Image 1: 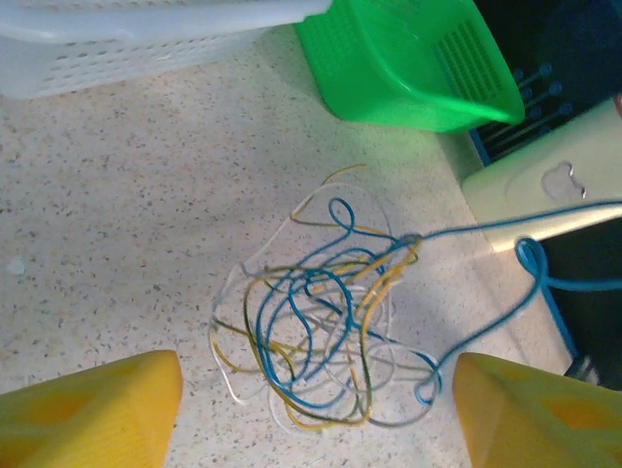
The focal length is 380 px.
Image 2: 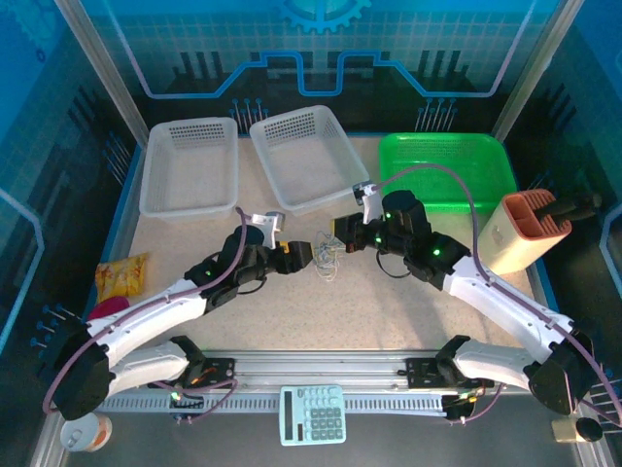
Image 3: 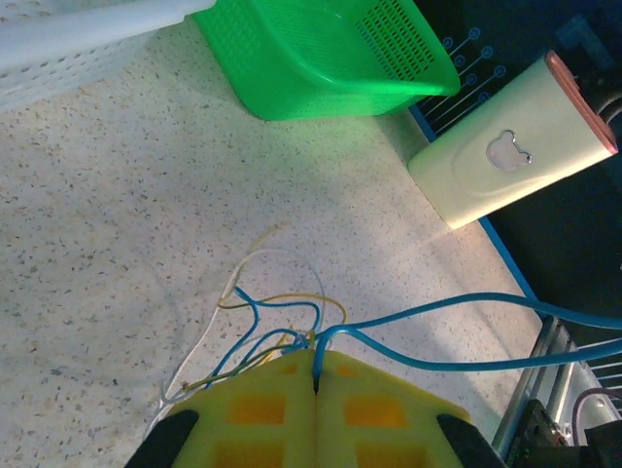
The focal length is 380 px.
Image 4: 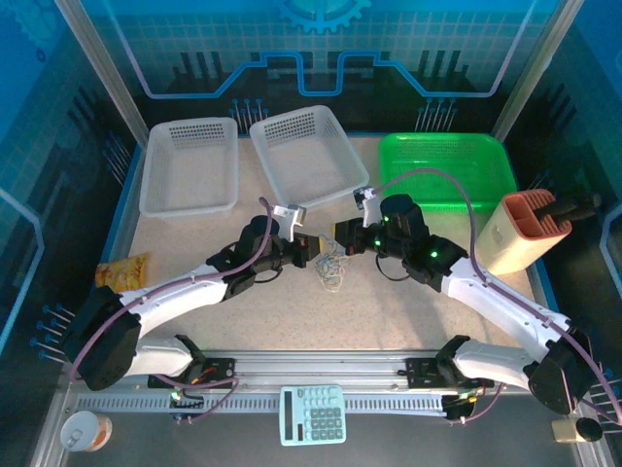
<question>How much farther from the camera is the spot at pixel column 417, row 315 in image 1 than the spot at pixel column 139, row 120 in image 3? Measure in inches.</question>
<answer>3.6 inches</answer>
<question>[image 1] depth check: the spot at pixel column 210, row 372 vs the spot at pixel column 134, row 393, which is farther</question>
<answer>the spot at pixel column 210, row 372</answer>
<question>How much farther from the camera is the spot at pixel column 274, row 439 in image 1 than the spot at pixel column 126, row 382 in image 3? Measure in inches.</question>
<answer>1.4 inches</answer>
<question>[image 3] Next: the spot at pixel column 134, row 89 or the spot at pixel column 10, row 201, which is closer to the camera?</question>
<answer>the spot at pixel column 10, row 201</answer>
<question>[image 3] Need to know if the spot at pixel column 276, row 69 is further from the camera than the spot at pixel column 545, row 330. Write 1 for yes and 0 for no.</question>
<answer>0</answer>
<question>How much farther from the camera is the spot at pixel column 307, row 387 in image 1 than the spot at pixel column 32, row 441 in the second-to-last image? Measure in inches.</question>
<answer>3.9 inches</answer>
